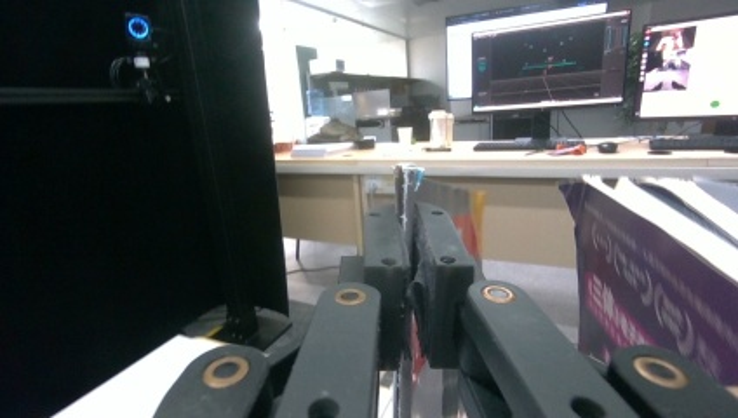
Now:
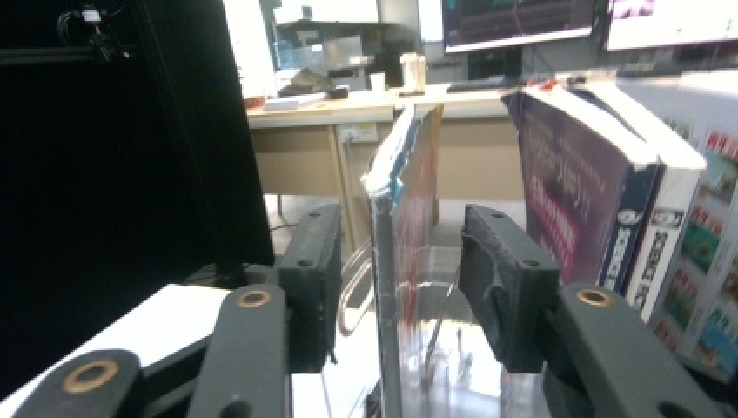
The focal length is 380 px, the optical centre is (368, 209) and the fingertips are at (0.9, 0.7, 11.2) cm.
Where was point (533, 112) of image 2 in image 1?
[598, 207]
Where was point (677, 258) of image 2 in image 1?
out of view
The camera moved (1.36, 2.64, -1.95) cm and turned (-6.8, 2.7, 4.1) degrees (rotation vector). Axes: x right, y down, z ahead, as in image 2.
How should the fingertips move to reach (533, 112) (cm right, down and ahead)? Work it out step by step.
In image 1: (598, 207)
Lens distortion: small
Corrected for the turn = (598, 207) rotated by (6.8, -2.7, -4.1) degrees = (574, 147)
Disparity in x = 574 - 533 = 41 px
Pixels from centre = 574 - 368 = 206 px
Depth = (focal length * move right - pixels from centre * move ahead) / disparity = (380 * 1.36 - 206 * (-1.95)) / 41 = (516.8 - (-401.7)) / 41 = 918.5 / 41 = 22.4 cm
Right of the camera = (x - centre x) * depth / focal length = (533 - 368) * 22.4 / 380 = 9.7 cm
Down from the camera = (y - centre y) * depth / focal length = (112 - 209) * 22.4 / 380 = -5.7 cm
Offset = (right, down, depth) - fingertips = (9.7, -5.7, 22.4) - (0.9, 0.7, 11.2) = (8.8, -6.4, 11.2) cm
Would closing now pinch that exact spot? no
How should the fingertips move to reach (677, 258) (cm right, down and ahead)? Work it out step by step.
In image 1: out of view, so can't triangulate
Depth by eye ≈ 20.0 cm
Right of the camera ≈ 16.5 cm
Down from the camera ≈ 2.6 cm
Offset = (right, down, depth) - fingertips = (16.5, 2.6, 20.0) - (0.9, 0.7, 11.2) = (15.6, 1.9, 8.8) cm
Would closing now pinch that exact spot? no
